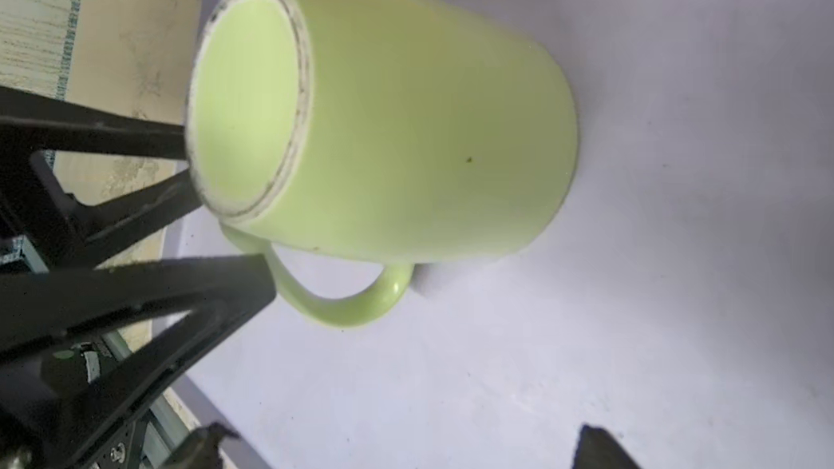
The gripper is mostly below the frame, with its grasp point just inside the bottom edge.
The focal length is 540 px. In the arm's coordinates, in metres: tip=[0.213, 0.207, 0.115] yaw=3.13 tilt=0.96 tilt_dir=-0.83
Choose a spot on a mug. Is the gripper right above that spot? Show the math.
Mug: at (383, 121)
Where the gripper would land: (618, 376)
Offset right in the picture: about -0.017 m
Offset up in the picture: about 0.064 m
Picture right, in the arm's axes = (cos(yaw), sin(yaw)) = (cos(3.13), sin(3.13)) = (-1.000, 0.012)
Picture up, in the arm's axes = (-sin(yaw), cos(yaw)) = (-0.012, -1.000)
Move = offset right * picture right + offset up * picture up = -0.017 * (-1.000, 0.012) + 0.064 * (-0.012, -1.000) = (0.016, -0.064) m
Target = tip + move = (0.213, 0.207) + (0.016, -0.064) = (0.229, 0.143) m
Distance to move = sqrt(0.016^2 + (-0.064)^2) = 0.066 m
Lined up (within 0.02 m)? 0.066 >= 0.02, so no
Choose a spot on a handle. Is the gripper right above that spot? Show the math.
Handle: at (361, 308)
Where the gripper would land: (618, 376)
Offset right in the picture: about -0.082 m
Offset up in the picture: about 0.017 m
Picture right, in the arm's axes = (cos(yaw), sin(yaw)) = (cos(3.13), sin(3.13)) = (-1.000, 0.012)
Picture up, in the arm's axes = (-sin(yaw), cos(yaw)) = (-0.012, -1.000)
Move = offset right * picture right + offset up * picture up = -0.082 * (-1.000, 0.012) + 0.017 * (-0.012, -1.000) = (0.082, -0.018) m
Target = tip + move = (0.213, 0.207) + (0.082, -0.018) = (0.295, 0.189) m
Distance to move = sqrt(0.082^2 + (-0.018)^2) = 0.084 m
Lined up (within 0.02 m)? 0.084 >= 0.02, so no
